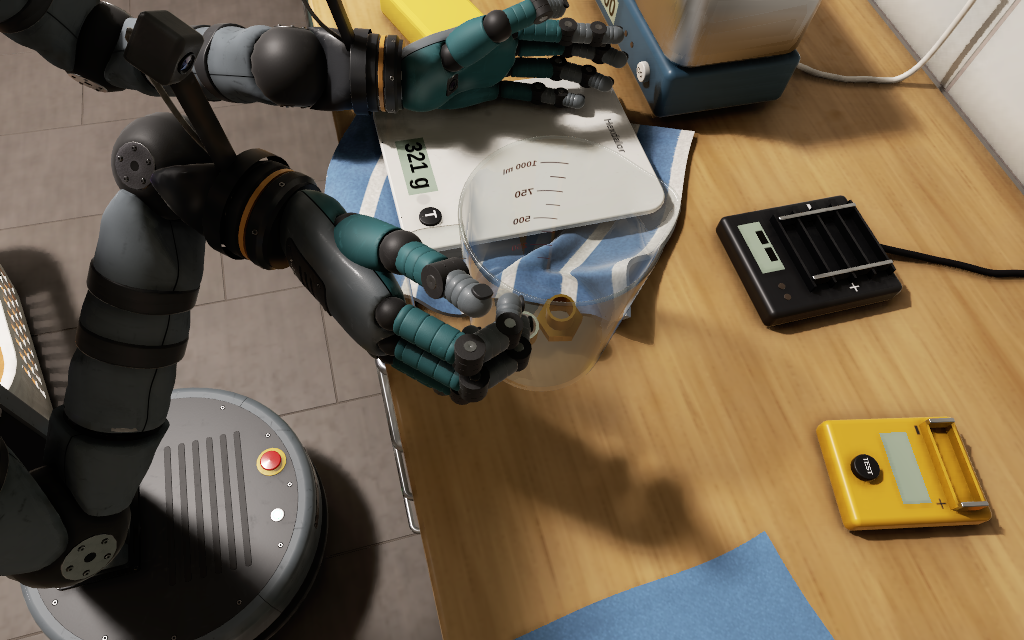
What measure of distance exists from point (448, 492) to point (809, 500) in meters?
0.247

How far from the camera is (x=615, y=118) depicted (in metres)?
0.615

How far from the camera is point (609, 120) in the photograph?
2.010ft

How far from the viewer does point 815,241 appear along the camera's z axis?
56.4 cm

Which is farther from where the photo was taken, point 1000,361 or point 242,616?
point 242,616

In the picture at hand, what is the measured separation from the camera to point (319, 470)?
4.472 feet

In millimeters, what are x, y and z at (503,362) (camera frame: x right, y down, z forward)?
(-4, 22, 360)

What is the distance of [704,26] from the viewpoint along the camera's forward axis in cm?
55.7

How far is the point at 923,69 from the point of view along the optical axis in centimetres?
72.2

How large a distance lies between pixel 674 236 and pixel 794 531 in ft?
0.813

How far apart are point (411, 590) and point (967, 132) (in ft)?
3.606

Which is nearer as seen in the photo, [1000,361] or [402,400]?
[402,400]

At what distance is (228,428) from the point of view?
116.4 centimetres

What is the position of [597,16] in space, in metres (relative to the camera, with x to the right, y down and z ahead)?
(0.089, -0.315, 0.716)

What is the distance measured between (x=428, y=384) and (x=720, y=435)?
23.0cm

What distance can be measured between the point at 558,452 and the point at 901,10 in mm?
620

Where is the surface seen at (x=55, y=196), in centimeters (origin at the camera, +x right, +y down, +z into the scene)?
(-108.2, -29.3, 163.7)

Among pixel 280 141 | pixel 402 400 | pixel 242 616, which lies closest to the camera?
pixel 402 400

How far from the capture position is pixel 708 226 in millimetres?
588

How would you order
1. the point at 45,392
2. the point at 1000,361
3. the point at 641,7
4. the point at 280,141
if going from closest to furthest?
the point at 1000,361 → the point at 641,7 → the point at 45,392 → the point at 280,141

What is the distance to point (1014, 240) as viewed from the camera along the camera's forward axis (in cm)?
60.8

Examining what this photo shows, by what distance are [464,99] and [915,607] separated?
500 mm
